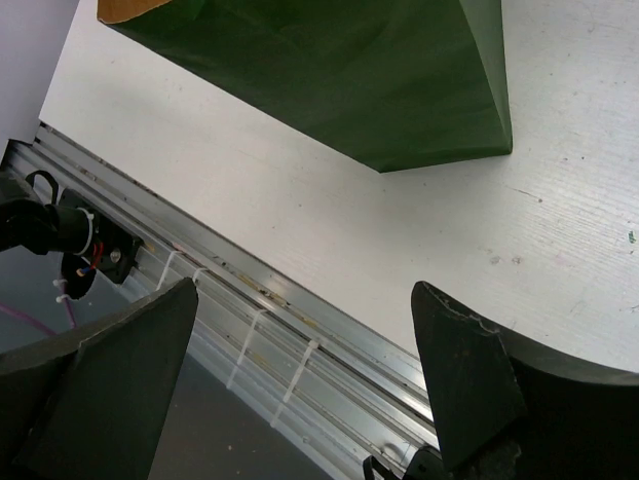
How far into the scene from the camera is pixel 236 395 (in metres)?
0.422

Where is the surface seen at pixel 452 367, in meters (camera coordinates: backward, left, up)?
(-0.104, -0.035, -0.033)

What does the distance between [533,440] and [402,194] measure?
302 millimetres

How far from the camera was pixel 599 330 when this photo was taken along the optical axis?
0.275 m

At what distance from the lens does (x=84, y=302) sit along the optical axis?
56.7 cm

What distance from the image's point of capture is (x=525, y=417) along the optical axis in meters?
0.068

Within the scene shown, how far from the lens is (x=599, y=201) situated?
28.3cm

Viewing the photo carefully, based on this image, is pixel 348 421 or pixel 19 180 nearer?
pixel 348 421

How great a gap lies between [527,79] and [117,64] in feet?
1.824

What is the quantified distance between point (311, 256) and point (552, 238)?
0.206m

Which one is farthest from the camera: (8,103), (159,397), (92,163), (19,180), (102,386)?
(8,103)

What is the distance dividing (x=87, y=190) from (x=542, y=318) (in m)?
0.610

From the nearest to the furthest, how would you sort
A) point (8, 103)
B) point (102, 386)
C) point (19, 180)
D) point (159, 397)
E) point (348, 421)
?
1. point (102, 386)
2. point (159, 397)
3. point (348, 421)
4. point (19, 180)
5. point (8, 103)

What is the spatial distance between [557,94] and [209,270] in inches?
14.78

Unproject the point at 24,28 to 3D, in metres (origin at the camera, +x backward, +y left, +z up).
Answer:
(-0.653, 0.481, 0.345)

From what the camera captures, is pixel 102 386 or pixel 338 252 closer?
pixel 102 386

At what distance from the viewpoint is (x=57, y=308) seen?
1.969ft

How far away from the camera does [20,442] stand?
6.3 cm

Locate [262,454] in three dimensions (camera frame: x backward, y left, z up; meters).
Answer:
(-0.397, 0.057, -0.215)

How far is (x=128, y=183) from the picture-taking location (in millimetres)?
552

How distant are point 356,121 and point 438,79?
0.056 meters

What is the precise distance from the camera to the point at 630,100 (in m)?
0.281

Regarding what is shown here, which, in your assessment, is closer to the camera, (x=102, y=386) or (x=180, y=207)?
(x=102, y=386)
